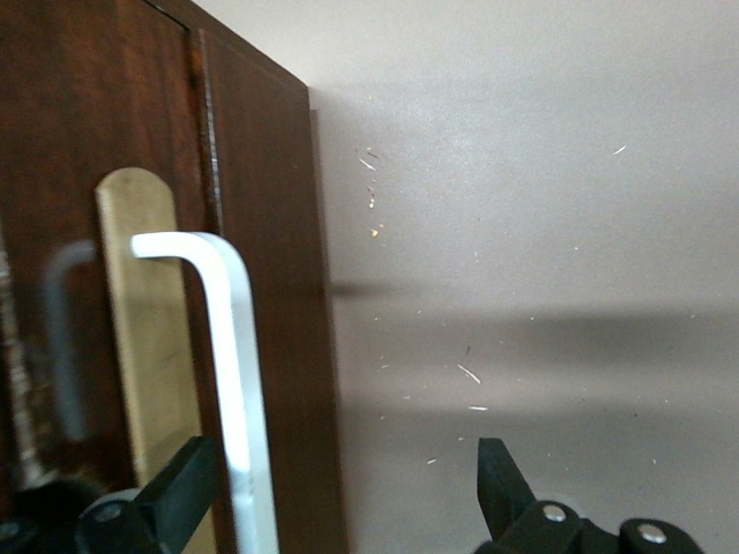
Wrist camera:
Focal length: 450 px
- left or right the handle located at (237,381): Left
